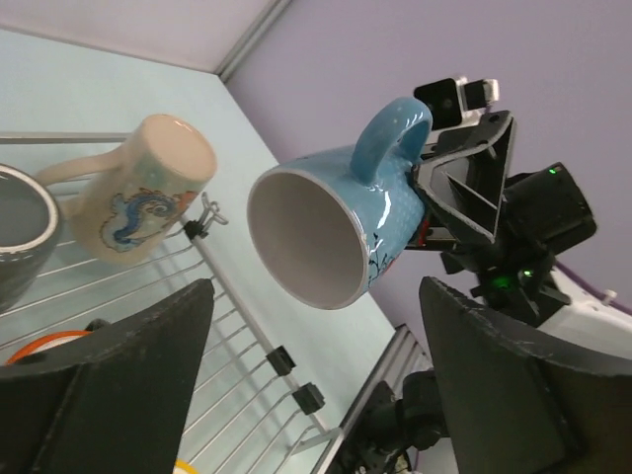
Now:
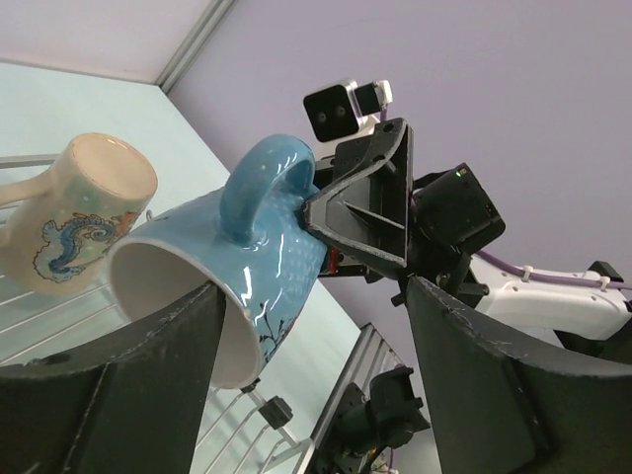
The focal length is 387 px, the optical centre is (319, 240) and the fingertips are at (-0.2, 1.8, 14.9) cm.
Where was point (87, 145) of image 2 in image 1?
[157, 125]
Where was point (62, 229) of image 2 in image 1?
[128, 202]
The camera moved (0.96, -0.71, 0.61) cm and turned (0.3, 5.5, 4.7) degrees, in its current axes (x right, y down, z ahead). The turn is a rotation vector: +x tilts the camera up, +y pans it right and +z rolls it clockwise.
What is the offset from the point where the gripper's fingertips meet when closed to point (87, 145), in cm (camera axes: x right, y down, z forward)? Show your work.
Match in image 1: (157, 125)
Lens distortion: small, but the shift is too small to rely on once the turn is undone
Depth by eye ≈ 31.0 cm
Right of the camera ≈ -18.8 cm
Down from the camera ≈ -7.6 cm
From the fingertips = (right, down, depth) - fingertips = (-18.8, -7.6, 31.0) - (-0.2, 1.8, 14.9) = (-18.6, -9.4, 16.1) cm
Between the fingers? no
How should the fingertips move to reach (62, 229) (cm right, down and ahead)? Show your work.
Match in image 1: (128, 202)
Lens distortion: small, but the shift is too small to rely on once the turn is undone
Depth by eye ≈ 31.3 cm
Right of the camera ≈ -21.0 cm
Down from the camera ≈ -0.9 cm
From the fingertips = (right, down, depth) - fingertips = (-21.0, -0.9, 31.3) - (-0.2, 1.8, 14.9) = (-20.8, -2.7, 16.4) cm
Between the fingers? no
